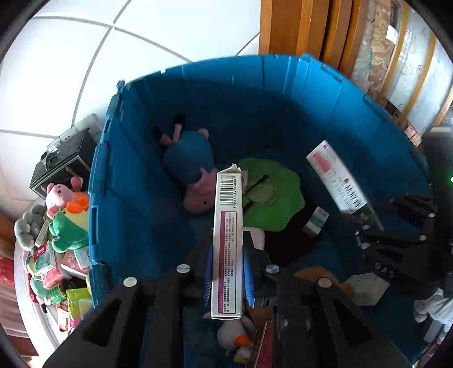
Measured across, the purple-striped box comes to 0.020 m.
